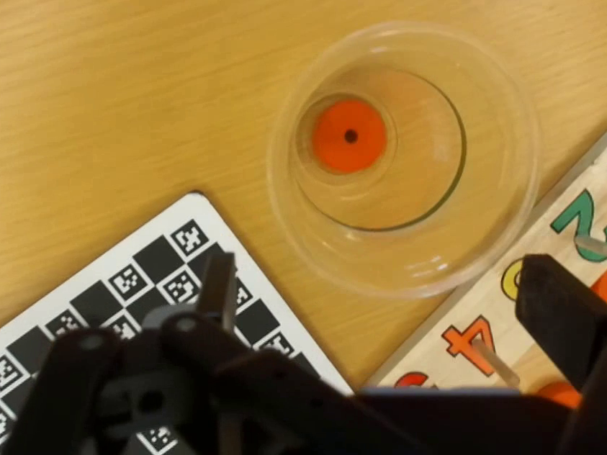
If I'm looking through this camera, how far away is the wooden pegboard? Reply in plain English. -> 29.1 cm or so.
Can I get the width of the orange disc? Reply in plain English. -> Roughly 4.1 cm.
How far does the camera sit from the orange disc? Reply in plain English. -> 28.0 cm.
